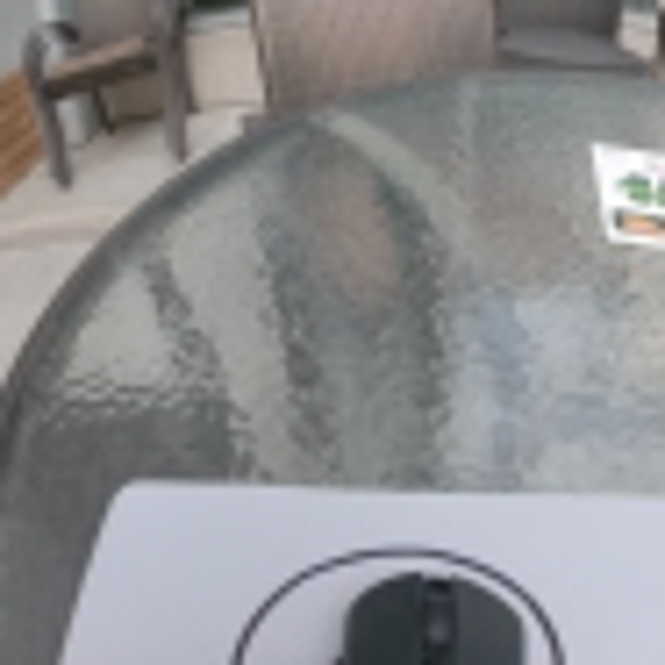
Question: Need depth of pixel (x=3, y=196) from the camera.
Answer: 265.7 cm

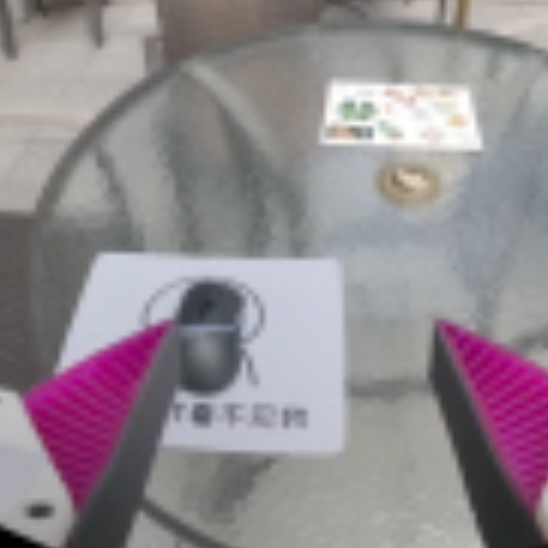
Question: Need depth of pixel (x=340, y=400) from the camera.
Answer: 45.3 cm

